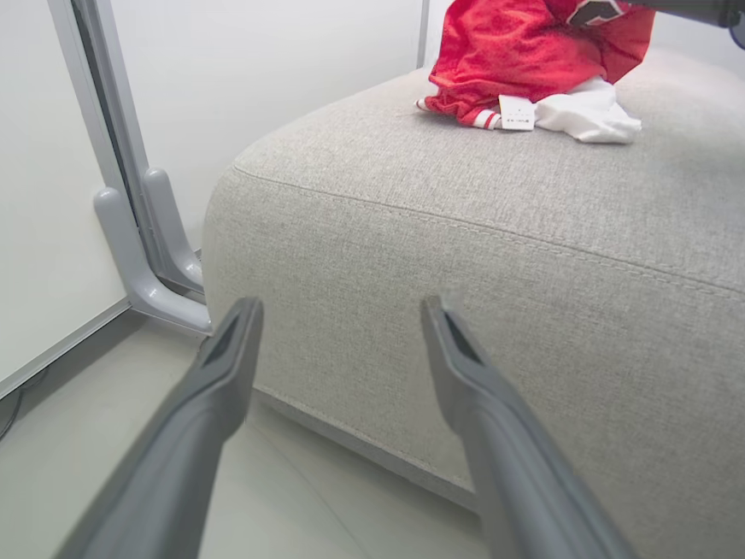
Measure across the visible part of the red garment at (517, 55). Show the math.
Actual span: about 16.6 cm
Endpoints: (440, 55), (643, 55)
Apparent span = 643 - 440 = 203 px
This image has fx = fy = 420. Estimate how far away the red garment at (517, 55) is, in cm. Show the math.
Depth = focal length * actual span / apparent span = 420 * 16.6 / 203 = 34.3 cm
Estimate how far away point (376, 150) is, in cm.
32.4
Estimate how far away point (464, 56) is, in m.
0.34
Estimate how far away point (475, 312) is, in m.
0.26
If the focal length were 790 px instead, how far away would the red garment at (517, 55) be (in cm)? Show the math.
Depth = focal length * actual span / apparent span = 790 * 16.6 / 203 = 64.6 cm
